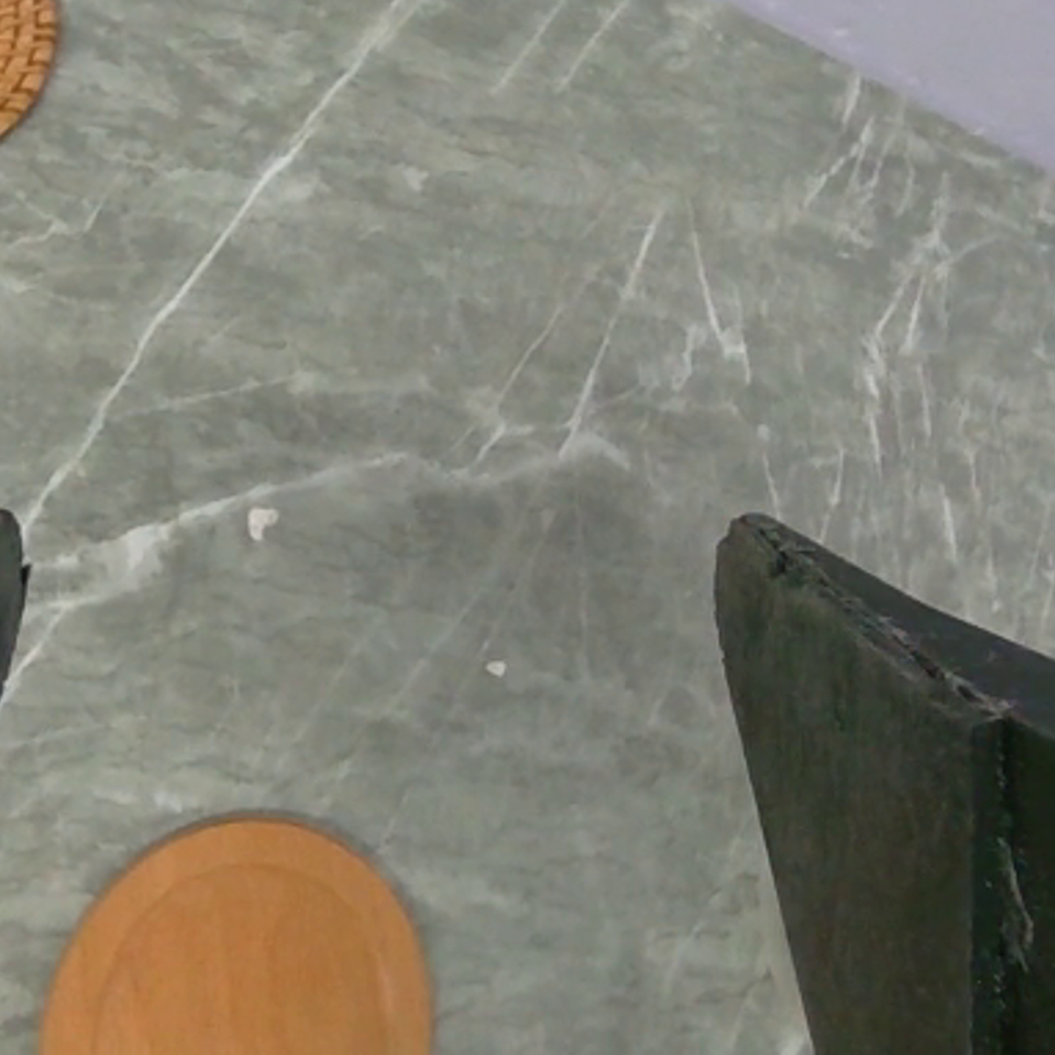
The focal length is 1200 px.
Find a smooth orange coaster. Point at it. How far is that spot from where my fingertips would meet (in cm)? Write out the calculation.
Where the fingertips would meet: at (366, 539), depth ≈ 14.9 cm
Smooth orange coaster: at (241, 951), depth ≈ 27.7 cm
Forward = object depth − fingertip depth = 27.7 − 14.9 = 12.8 cm
Right of the fingertips ≈ -3.4 cm
Down from the fingertips ≈ 11.2 cm
Straight-line distance = √(forward² + right² + down²) = √(12.8² + (-3.4)² + 11.2²) = 17.3 cm
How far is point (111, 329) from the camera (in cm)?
31.8
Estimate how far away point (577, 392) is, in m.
0.368
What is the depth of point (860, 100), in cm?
46.2
